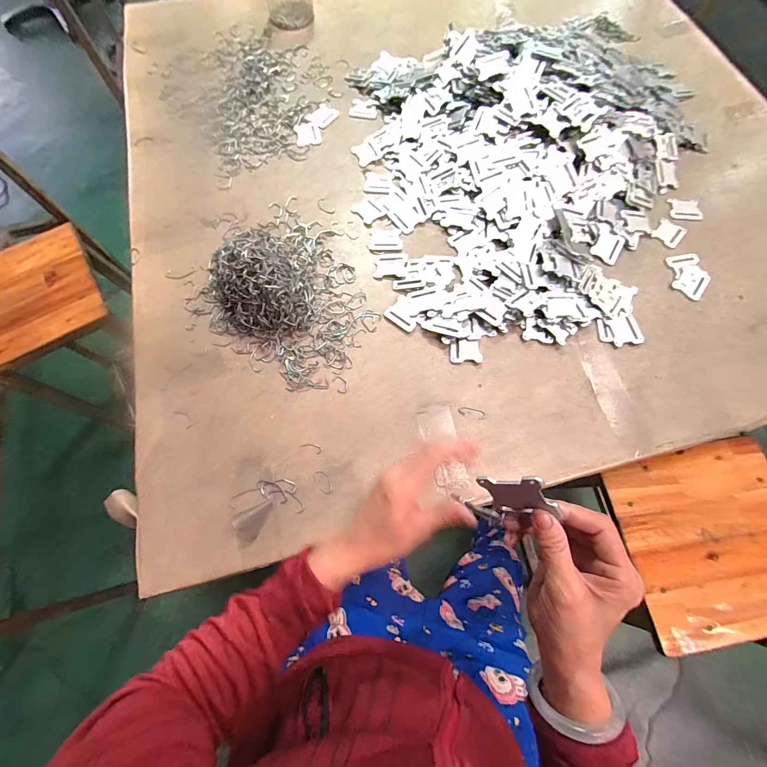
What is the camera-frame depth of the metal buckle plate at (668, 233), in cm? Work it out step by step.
Edges: (657, 226), (680, 241)
True span across the line of sight ~ 4.6 cm
Span in the image = sqrt((680 - 657)**2 + (241 - 226)**2) = 27 px
Focal length ~ 350 px
Distance = focal length * true span / span in the image = 350 * 4.6 / 27 = 59.6 cm
